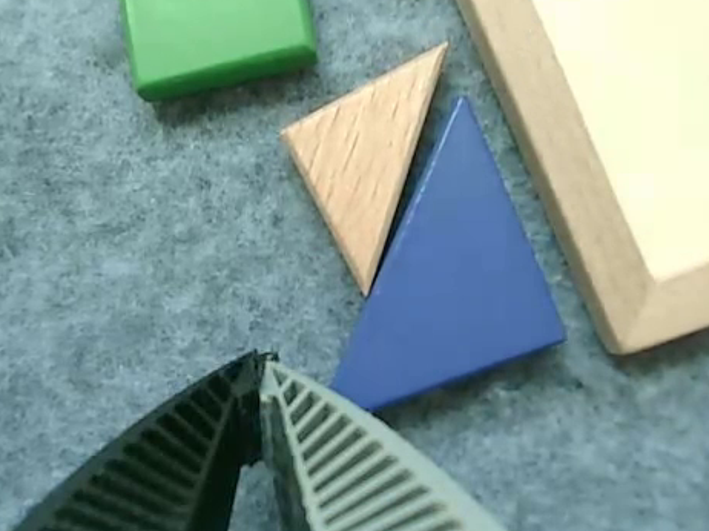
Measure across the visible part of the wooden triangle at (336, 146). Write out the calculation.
Physical span ≈ 2.3 cm
Endpoints: (284, 129), (406, 169)
Span in the image = √((406 - 284)² + (169 - 129)²) = 128 px
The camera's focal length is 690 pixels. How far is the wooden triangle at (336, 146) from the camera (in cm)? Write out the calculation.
Depth = focal length · physical span / span in the image = 690 · 2.3 / 128 = 12.4 cm
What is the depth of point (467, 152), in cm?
12.2
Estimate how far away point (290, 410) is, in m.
0.106
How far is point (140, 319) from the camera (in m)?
0.136
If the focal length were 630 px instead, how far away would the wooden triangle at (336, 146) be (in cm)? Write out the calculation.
Depth = focal length · physical span / span in the image = 630 · 2.3 / 128 = 11.3 cm
